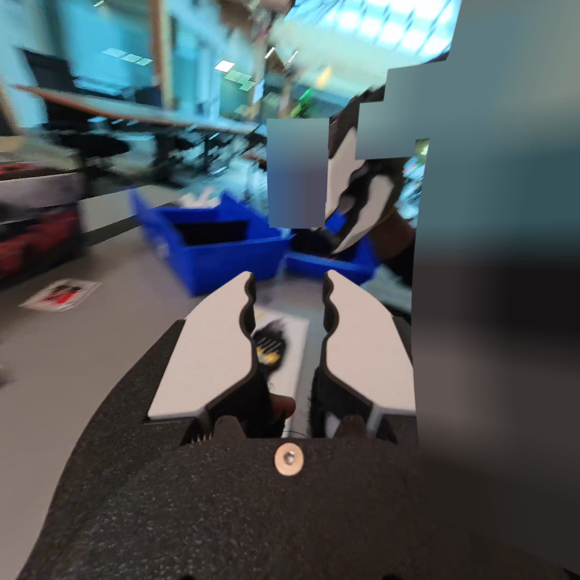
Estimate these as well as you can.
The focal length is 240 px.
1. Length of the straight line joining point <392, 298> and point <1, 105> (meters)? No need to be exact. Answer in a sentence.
The segment joining point <392, 298> and point <1, 105> has a length of 0.84 m.
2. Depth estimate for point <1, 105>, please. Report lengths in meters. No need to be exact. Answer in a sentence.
The depth of point <1, 105> is 0.37 m.
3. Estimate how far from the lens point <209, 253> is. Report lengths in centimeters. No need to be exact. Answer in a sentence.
In this image, the depth of point <209, 253> is roughly 37 cm.
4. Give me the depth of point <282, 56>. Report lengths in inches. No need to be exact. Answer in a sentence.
In camera coordinates, point <282, 56> has a depth of 192 in.
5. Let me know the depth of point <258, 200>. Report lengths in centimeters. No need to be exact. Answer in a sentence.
From where the picture was taken, point <258, 200> is about 348 cm away.
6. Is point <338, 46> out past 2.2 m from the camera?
Yes.
